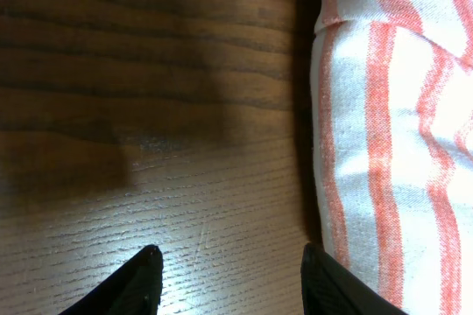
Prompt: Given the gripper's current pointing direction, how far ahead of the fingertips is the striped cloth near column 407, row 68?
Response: ~6.3 cm

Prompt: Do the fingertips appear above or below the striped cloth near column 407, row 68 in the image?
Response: below

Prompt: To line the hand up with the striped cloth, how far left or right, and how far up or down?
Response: right by 8.3 cm; up by 5.2 cm

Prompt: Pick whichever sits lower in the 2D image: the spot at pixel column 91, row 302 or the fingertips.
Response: the spot at pixel column 91, row 302

